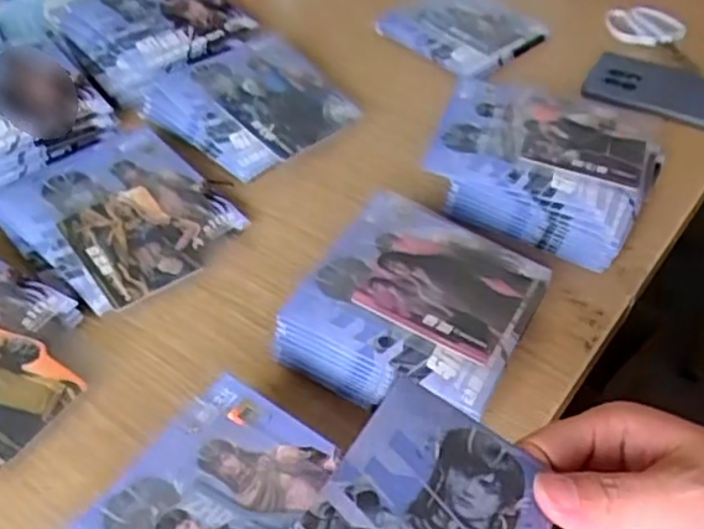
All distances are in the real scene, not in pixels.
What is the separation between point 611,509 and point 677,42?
619 millimetres

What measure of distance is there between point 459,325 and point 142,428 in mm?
207

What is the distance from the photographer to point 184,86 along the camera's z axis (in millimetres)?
693

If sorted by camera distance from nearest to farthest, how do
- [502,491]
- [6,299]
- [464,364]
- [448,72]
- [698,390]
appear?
[502,491] < [464,364] < [6,299] < [448,72] < [698,390]

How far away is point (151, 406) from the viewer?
1.609 feet

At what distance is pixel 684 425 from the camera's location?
30.1 centimetres

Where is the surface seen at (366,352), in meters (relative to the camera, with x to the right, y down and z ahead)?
(0.009, 0.052, 0.444)

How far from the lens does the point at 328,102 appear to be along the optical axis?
2.260 ft

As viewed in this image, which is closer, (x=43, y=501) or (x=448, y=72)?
(x=43, y=501)

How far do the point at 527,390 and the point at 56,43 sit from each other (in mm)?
565

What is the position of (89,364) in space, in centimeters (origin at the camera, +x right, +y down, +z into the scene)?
(-16.9, 6.5, 50.9)

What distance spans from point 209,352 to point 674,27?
577 mm

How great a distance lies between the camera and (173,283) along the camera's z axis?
0.551 meters

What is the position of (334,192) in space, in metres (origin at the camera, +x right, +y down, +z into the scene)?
(-0.013, -0.060, 0.631)

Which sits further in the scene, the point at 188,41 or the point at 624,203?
the point at 188,41

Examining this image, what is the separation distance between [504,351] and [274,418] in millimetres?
141

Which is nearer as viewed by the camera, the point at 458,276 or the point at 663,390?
the point at 458,276

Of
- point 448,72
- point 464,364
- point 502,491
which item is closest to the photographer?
point 502,491

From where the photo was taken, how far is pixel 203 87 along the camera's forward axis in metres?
0.687

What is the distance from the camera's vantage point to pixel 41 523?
0.440 metres

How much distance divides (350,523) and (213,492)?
0.160 meters

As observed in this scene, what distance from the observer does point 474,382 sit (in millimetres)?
430

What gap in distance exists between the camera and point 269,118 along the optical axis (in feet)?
2.180
